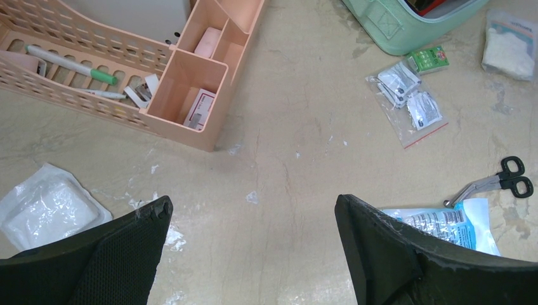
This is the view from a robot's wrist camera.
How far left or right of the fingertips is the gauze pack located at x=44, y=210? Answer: left: 10.2 inches
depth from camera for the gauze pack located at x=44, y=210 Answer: approx. 12.4 inches
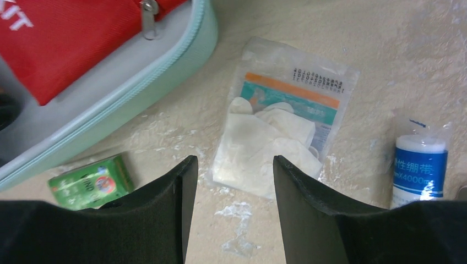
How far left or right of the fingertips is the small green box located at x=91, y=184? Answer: left: 4.5 inches
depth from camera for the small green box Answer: approx. 7.4 inches
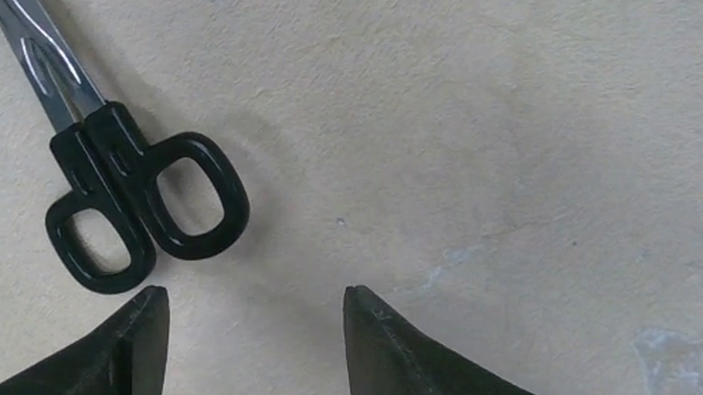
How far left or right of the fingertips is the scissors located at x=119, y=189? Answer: left: 1.5 inches
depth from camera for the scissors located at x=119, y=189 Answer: approx. 6.9 inches
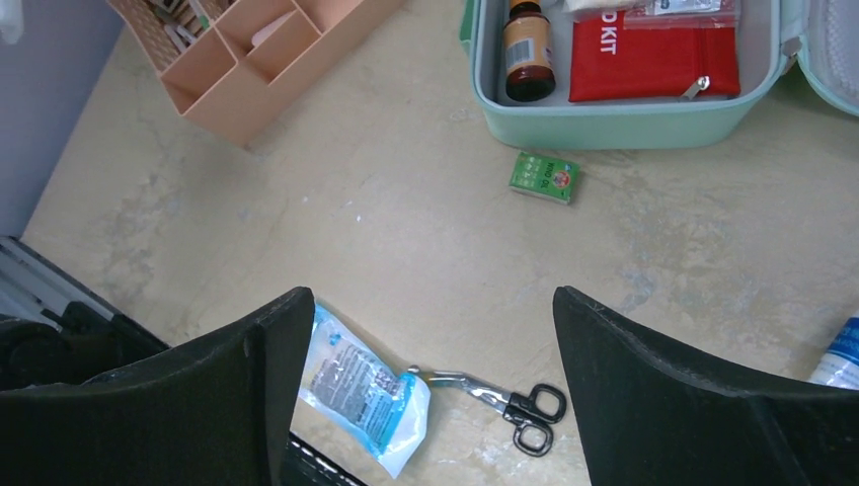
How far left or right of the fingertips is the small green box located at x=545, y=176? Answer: right: 3.9 inches
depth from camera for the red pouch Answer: approx. 14.8 inches
